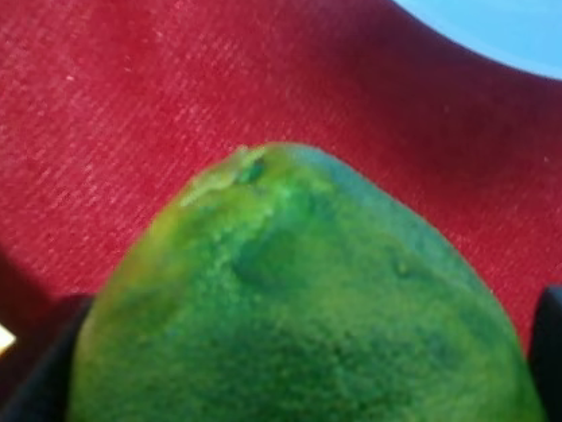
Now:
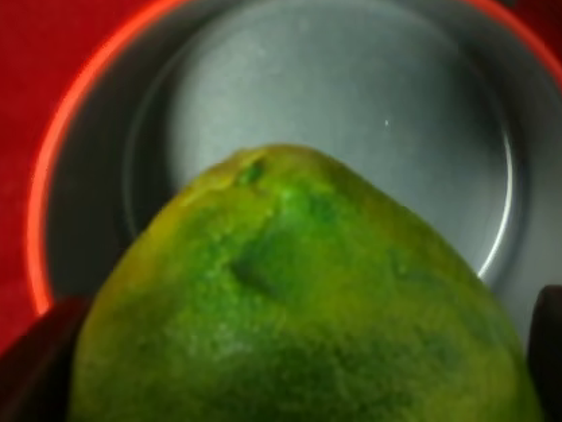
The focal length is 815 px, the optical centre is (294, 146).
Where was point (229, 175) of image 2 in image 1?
moved
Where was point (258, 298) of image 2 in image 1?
moved
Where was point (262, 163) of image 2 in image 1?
moved
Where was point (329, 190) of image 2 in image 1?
moved
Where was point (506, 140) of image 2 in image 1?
out of view
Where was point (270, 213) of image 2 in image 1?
moved
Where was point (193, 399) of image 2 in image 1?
moved
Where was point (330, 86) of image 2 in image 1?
out of view
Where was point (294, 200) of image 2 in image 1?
moved
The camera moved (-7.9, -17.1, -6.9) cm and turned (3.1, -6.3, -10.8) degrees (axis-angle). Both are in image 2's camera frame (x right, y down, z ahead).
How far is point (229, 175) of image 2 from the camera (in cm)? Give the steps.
Same point in image 1: it moved, so can't triangulate
Estimated depth: about 9.6 cm
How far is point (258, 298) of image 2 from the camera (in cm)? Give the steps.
Same point in image 1: it moved, so can't triangulate
Estimated depth: about 8.4 cm
